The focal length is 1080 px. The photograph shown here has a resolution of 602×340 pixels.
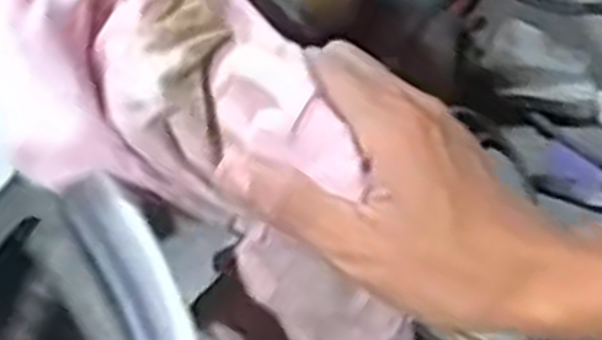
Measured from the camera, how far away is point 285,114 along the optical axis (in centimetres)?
41.3

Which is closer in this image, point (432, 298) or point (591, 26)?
point (432, 298)

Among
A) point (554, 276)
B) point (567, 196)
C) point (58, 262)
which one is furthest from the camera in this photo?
point (567, 196)

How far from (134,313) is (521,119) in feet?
1.55

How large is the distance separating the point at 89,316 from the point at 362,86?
143mm

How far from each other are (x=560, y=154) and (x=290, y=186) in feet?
1.43

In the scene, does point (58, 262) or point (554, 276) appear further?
point (58, 262)

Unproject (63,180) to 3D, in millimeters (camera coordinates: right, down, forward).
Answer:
(-91, 4, 421)

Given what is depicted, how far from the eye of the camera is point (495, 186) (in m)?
0.40

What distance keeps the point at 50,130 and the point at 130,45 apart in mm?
43

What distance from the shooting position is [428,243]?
1.307ft

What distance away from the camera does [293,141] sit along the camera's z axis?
41.8cm

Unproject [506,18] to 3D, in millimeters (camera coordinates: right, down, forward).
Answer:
(161, -119, 841)

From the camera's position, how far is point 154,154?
1.363 ft

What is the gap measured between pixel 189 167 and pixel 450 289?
0.366 feet

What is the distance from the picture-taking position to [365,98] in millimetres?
417

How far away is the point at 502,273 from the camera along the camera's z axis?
392 millimetres

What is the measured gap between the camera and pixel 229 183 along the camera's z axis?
42.7 centimetres

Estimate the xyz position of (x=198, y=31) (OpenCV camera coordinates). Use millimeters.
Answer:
(-40, -54, 421)

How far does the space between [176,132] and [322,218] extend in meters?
0.07

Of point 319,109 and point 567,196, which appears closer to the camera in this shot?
point 319,109

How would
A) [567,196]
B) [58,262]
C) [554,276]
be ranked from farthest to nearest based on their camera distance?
1. [567,196]
2. [58,262]
3. [554,276]

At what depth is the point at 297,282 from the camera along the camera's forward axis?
455 mm
